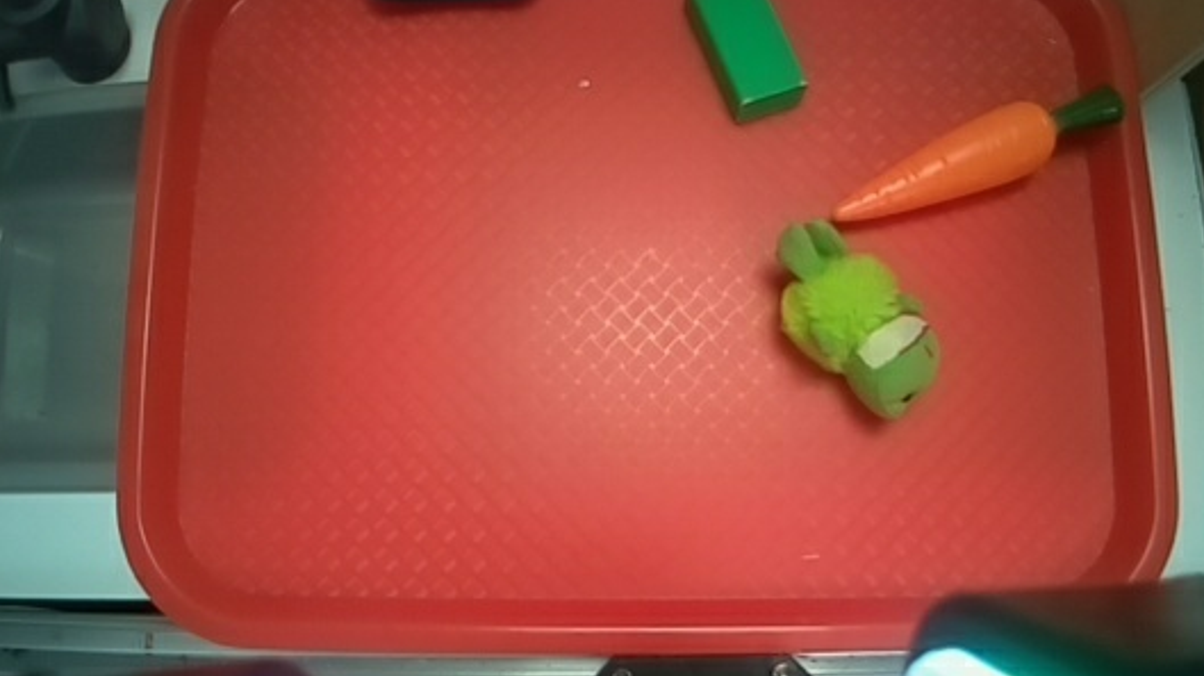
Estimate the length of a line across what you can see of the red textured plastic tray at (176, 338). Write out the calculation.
Actual size ≈ 41.4 cm
Edge pixels: (133, 282), (1157, 282)
Size in the image = 1157 - 133 = 1024 px
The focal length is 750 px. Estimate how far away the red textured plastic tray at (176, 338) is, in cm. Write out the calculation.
Depth = focal length · actual size / size in the image = 750 · 41.4 / 1024 = 30.3 cm
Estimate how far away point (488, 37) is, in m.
0.31
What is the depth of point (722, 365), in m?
0.30
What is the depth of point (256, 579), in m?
0.29
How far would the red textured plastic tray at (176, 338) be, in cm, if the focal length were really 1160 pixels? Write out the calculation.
Depth = focal length · actual size / size in the image = 1160 · 41.4 / 1024 = 46.9 cm
